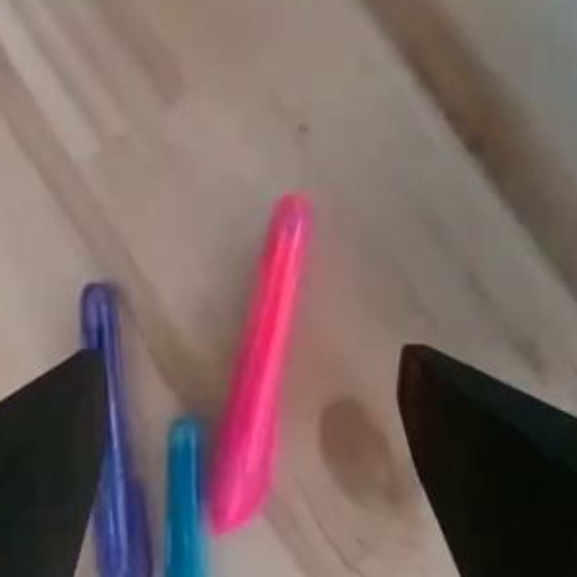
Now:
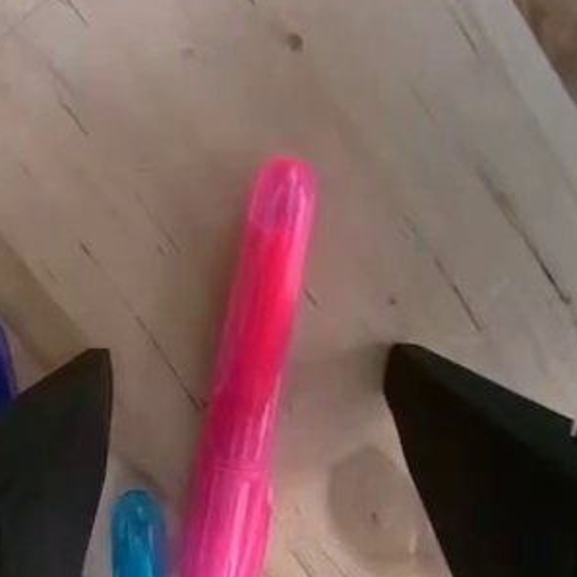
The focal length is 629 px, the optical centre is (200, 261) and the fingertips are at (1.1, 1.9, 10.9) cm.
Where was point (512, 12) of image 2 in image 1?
[438, 115]
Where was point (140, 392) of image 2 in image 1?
[196, 343]
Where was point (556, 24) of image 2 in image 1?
[464, 123]
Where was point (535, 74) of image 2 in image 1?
[454, 148]
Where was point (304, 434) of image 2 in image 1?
[301, 385]
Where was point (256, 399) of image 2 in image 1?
[268, 369]
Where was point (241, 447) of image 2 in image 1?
[255, 407]
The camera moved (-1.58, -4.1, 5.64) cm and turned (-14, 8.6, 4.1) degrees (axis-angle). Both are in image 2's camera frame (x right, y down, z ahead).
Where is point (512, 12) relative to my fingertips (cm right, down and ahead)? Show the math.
In image 1: (438, 115)
Lens distortion: small
With the camera's turn undone = (438, 115) rotated by (14, -8.6, -4.1) degrees = (335, -64)
Disparity in x = 335 - 512 = -177 px
Pixels from centre = 335 - 200 = 135 px
Depth = (focal length * move right - pixels from centre * move ahead) / disparity = (629 * (-1.58) - 135 * 5.64) / (-177) = (-993.82 - 761.4) / (-177) = -1755.22 / (-177) = 9.9 cm
Right of the camera = (x - centre x) * depth / focal length = (512 - 200) * 9.9 / 629 = 4.9 cm
Down from the camera = (y - centre y) * depth / focal length = (12 - 261) * 9.9 / 629 = -3.9 cm
Offset = (right, down, depth) - fingertips = (4.9, -3.9, 9.9) - (1.1, 1.9, 10.9) = (3.8, -5.8, -1.0) cm
Between the fingers? no
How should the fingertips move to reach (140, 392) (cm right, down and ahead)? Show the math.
In image 1: (196, 343)
Lens distortion: small
With the camera's turn undone = (196, 343) rotated by (14, -8.6, -4.1) degrees = (101, 192)
Disparity in y = 192 - 392 = -200 px
Pixels from centre = 192 - 261 = -69 px
Depth = (focal length * move down - pixels from centre * move ahead) / disparity = (629 * (-4.1) - (-69) * 5.64) / (-200) = (-2578.9 - (-389.16)) / (-200) = -2189.74 / (-200) = 10.9 cm
Right of the camera = (x - centre x) * depth / focal length = (140 - 200) * 10.9 / 629 = -1.0 cm
Down from the camera = (y - centre y) * depth / focal length = (392 - 261) * 10.9 / 629 = 2.3 cm
Offset = (right, down, depth) - fingertips = (-1.0, 2.3, 10.9) - (1.1, 1.9, 10.9) = (-2.1, 0.4, 0.0) cm
Between the fingers? maybe
